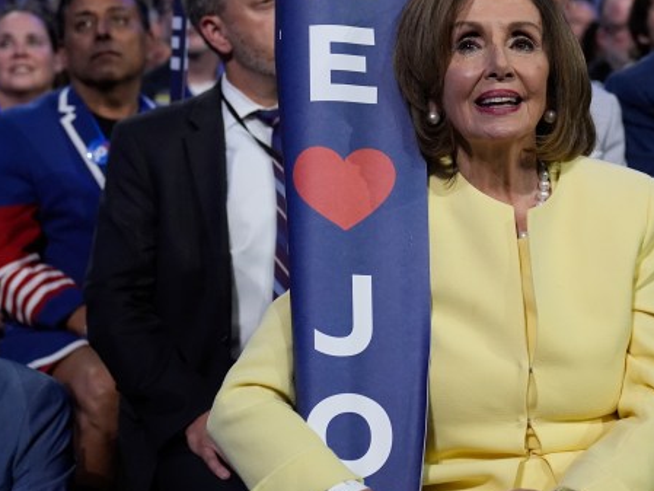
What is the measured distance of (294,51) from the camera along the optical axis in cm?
318

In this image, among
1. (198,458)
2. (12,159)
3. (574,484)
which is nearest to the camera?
(574,484)

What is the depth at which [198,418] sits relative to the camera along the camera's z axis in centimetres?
376

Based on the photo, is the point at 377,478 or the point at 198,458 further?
the point at 198,458

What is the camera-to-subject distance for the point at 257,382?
3219mm

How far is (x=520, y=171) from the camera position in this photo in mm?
3372

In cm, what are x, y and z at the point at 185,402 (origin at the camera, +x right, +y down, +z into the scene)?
(-33, 37, 380)

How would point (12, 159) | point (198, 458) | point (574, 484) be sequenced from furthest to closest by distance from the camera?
point (12, 159)
point (198, 458)
point (574, 484)

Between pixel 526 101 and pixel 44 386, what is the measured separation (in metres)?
1.50

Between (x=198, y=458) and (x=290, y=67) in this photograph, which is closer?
(x=290, y=67)

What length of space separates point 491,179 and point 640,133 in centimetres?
229

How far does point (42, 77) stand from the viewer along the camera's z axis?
696 centimetres

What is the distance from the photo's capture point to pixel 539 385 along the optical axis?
3.19 metres

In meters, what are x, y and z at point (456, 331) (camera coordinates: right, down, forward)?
(0.26, 0.17, 3.22)

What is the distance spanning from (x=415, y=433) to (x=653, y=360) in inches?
21.1

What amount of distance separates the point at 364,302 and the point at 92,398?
1.64 meters

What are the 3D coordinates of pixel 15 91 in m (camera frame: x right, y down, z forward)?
(-1.32, -0.65, 6.89)

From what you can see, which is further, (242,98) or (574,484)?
(242,98)

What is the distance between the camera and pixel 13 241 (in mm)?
5048

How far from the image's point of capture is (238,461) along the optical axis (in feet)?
10.4

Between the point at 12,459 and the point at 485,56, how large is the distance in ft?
5.09

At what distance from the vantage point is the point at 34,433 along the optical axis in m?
3.97

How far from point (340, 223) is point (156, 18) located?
15.5 feet
